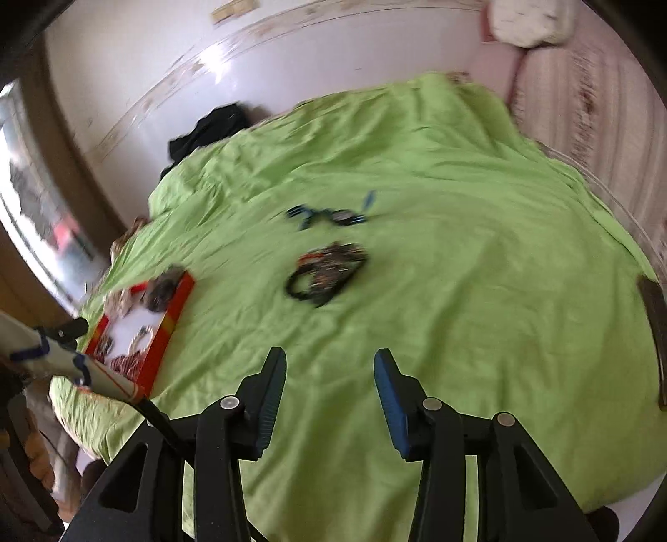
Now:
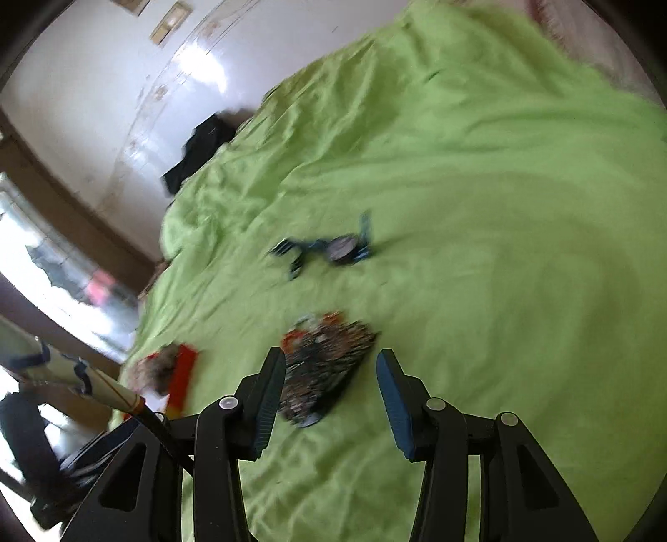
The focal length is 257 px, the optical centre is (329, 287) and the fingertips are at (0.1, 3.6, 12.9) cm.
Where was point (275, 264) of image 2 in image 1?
[286, 221]
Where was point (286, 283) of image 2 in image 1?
[297, 231]
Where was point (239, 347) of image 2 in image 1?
[252, 268]
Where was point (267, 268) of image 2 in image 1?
[277, 223]
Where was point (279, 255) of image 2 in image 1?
[290, 215]
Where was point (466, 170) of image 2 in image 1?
[429, 188]
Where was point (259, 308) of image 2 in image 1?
[272, 245]
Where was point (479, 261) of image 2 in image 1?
[432, 226]
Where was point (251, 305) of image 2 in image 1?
[263, 244]
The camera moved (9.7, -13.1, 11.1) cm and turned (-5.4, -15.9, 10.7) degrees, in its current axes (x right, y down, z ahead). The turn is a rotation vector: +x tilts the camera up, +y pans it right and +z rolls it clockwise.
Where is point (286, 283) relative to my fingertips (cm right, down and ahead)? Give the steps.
Same point in image 1: (297, 231)
Lens distortion: small
With the camera's turn undone = (297, 231) rotated by (5.4, 15.9, -10.7) degrees = (356, 206)
Shift in y = 206 - 283 = -77 px
Pixels from centre = 206 - 287 = -81 px
Depth = (focal length · move down - pixels from centre · move ahead) / shift = (257 · (-13.1) - (-81) · 11.1) / (-77) = (-3366.7 - (-899.1)) / (-77) = -2467.6 / (-77) = 32.0 cm
Right of the camera = (x - centre x) · depth / focal length = (286 - 329) · 32.0 / 257 = -5.4 cm
Down from the camera = (y - centre y) · depth / focal length = (283 - 287) · 32.0 / 257 = -0.5 cm
Offset = (right, down, depth) - fingertips = (-5.4, -0.5, 32.0) - (0.1, 3.6, 12.9) = (-5.5, -4.1, 19.1) cm
Would the fingertips close on that exact spot? no
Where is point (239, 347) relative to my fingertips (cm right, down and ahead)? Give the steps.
Same point in image 1: (252, 268)
Lens distortion: small
With the camera's turn undone = (252, 268) rotated by (5.4, 15.9, -10.7) degrees = (321, 252)
Shift in y = 252 - 347 = -95 px
Pixels from centre = 252 - 287 = -35 px
Depth = (focal length · move down - pixels from centre · move ahead) / shift = (257 · (-13.1) - (-35) · 11.1) / (-95) = (-3366.7 - (-388.5)) / (-95) = -2978.2 / (-95) = 31.3 cm
Right of the camera ≈ -11.8 cm
Down from the camera ≈ 7.8 cm
Offset = (right, down, depth) - fingertips = (-11.8, 7.8, 31.3) - (0.1, 3.6, 12.9) = (-11.9, 4.2, 18.4) cm
Would the fingertips close on that exact spot? no
